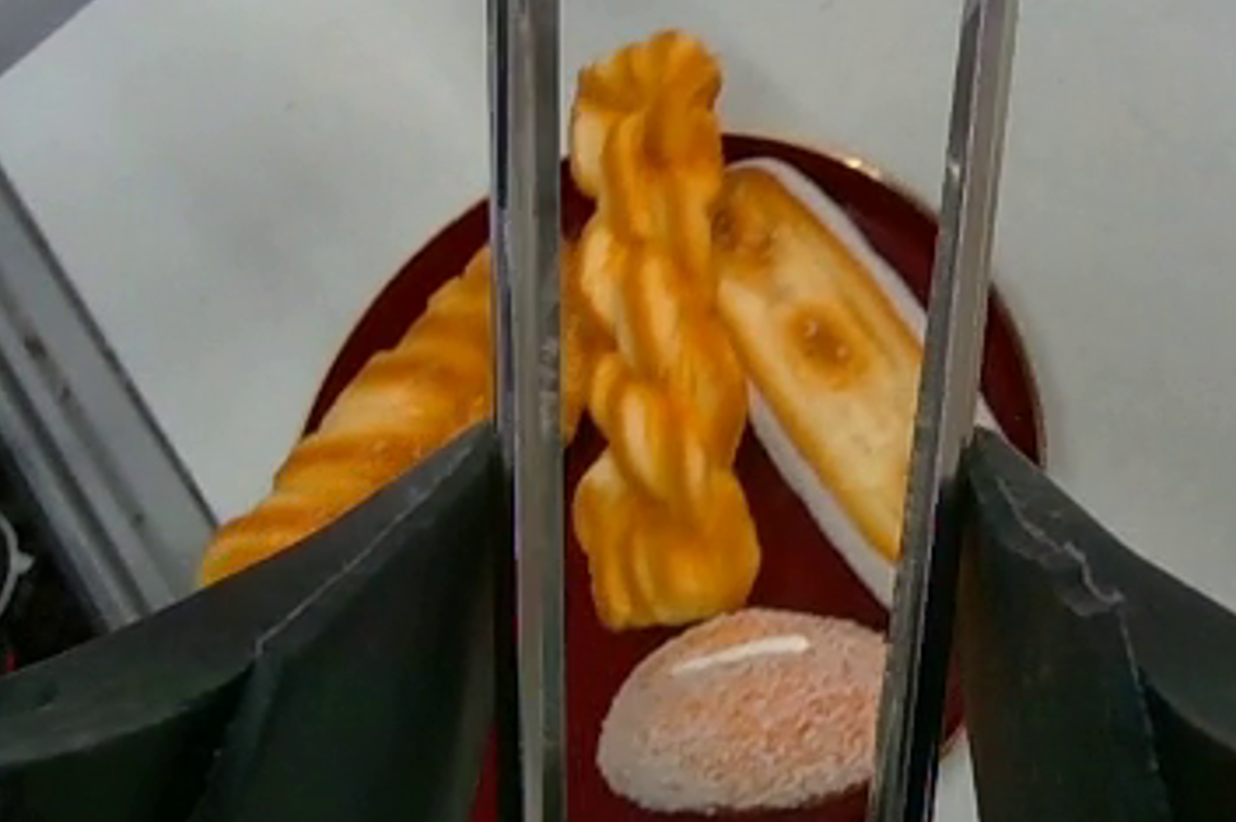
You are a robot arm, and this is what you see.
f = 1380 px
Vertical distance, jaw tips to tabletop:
355mm
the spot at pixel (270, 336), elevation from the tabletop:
0mm
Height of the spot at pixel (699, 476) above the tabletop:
50mm
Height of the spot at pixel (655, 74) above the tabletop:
82mm
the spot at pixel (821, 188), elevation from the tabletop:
22mm
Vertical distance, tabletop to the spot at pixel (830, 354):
48mm
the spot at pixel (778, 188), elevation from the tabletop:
42mm
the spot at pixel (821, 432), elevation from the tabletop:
49mm
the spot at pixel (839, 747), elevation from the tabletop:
44mm
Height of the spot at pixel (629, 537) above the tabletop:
31mm
